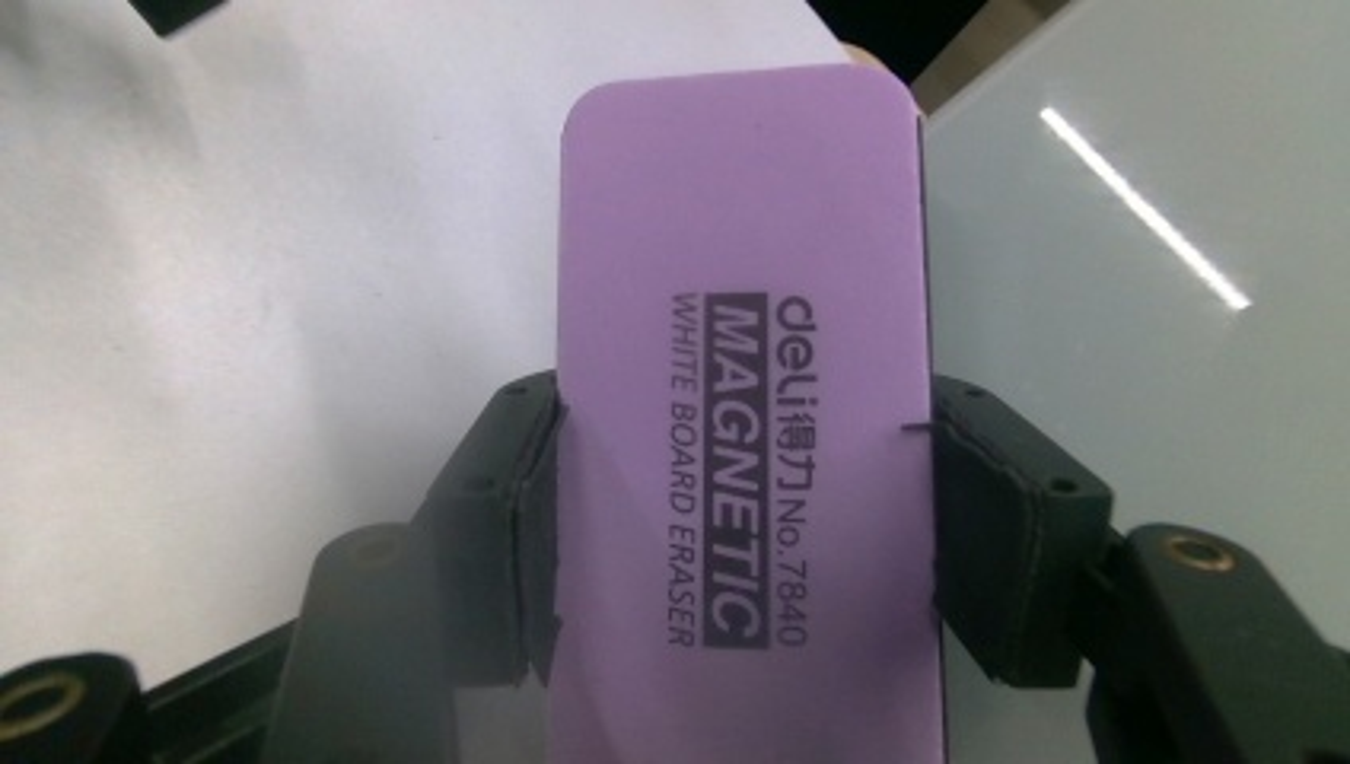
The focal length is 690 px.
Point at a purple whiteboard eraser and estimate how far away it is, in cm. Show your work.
Pixel: (746, 657)
Edge pixels: (568, 415), (928, 415)
Size in the image = 928 - 568 = 360 px
Real size ≈ 4.1 cm
Distance = focal length * real size / size in the image = 690 * 4.1 / 360 = 7.9 cm
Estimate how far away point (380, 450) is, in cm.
15.3
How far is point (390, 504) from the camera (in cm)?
14.7
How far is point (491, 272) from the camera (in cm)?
19.7
